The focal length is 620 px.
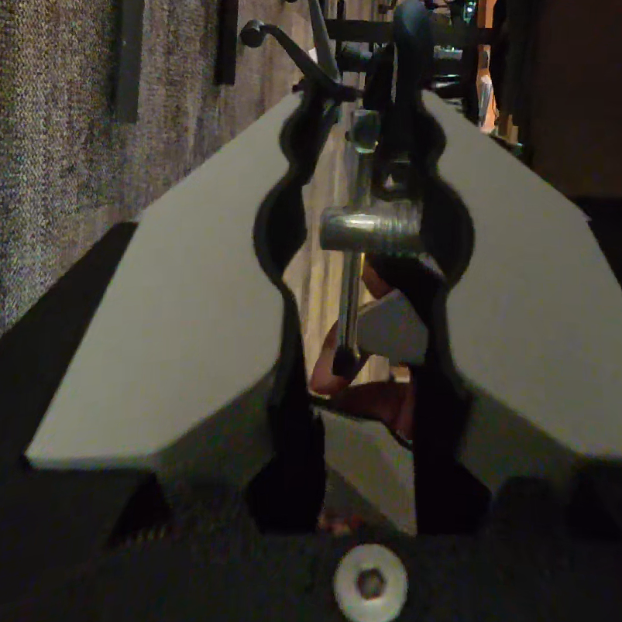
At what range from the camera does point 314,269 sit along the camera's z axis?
9.261 ft

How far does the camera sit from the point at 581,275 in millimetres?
83

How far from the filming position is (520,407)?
71 millimetres

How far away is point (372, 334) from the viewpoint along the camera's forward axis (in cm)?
24.2

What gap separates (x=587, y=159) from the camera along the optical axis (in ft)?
1.510

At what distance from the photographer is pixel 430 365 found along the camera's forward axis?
3.96 inches

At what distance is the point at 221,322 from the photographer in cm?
8.2
